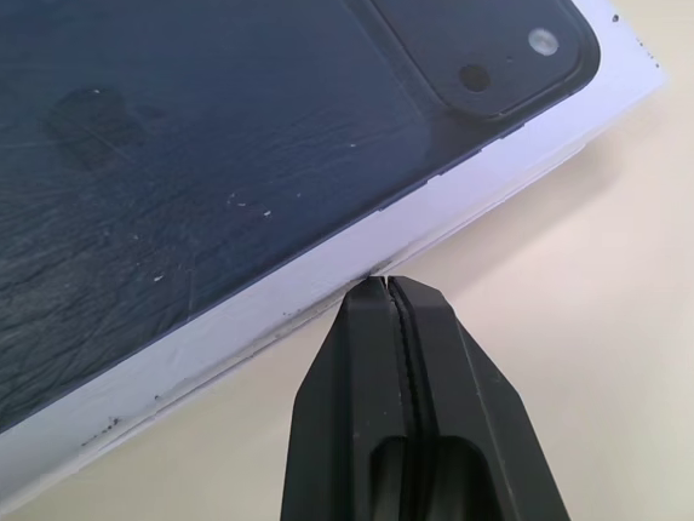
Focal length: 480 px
Input: Work out how far the surface at (254, 250) is from the surface at (268, 86). In mm, please.
Output: 33 mm
Input: Which one's further back, the surface at (162, 399) or the surface at (647, 74)?
Output: The surface at (647, 74)
Input: If I'm looking through this camera, how far away is the surface at (314, 281), in mm?
Output: 89 mm
Input: Between the surface at (254, 250) and the surface at (623, 38), which is at greater depth?
Output: The surface at (623, 38)
Input: I need the actual distance from the surface at (330, 85) to the surface at (162, 399), not the on-screen one. In mm, please.
Output: 68 mm
Input: How far from the camera would you say the surface at (330, 85) is, in mm?
Output: 97 mm
